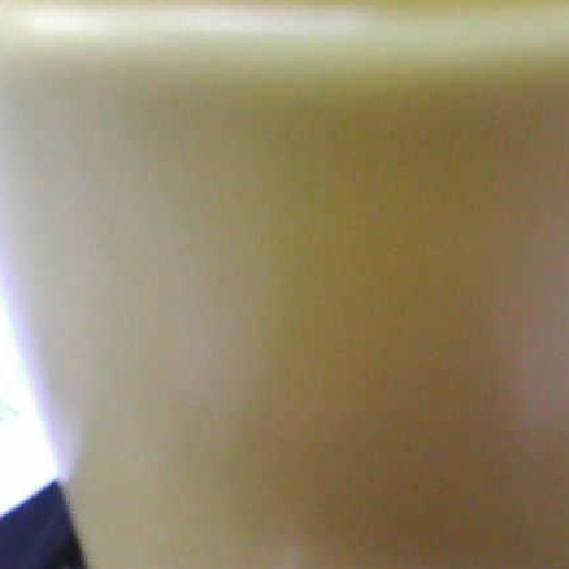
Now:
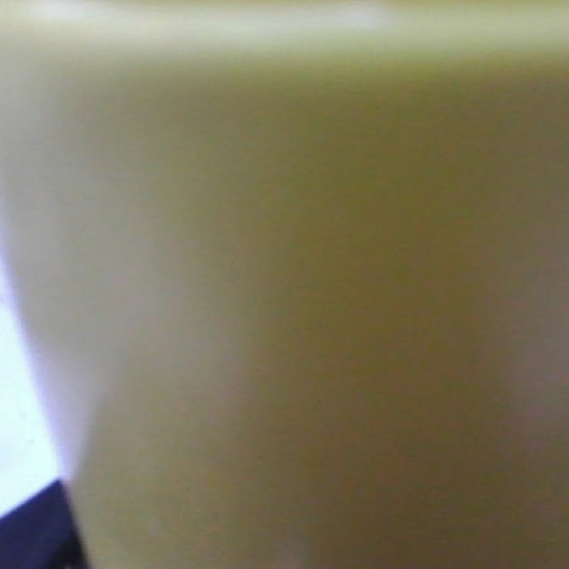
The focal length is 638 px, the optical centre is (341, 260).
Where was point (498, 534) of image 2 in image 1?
on the gripper
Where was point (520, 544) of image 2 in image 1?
on the gripper
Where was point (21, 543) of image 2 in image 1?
on the gripper
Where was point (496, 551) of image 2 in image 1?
on the gripper
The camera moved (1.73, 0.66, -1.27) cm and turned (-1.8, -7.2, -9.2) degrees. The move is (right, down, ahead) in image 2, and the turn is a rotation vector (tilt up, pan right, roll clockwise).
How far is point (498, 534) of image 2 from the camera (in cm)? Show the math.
In image 1: it moves with the camera, so can't triangulate
Estimated depth ≈ 6.9 cm
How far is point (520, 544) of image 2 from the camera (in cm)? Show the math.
In image 1: it moves with the camera, so can't triangulate
Estimated depth ≈ 6.7 cm
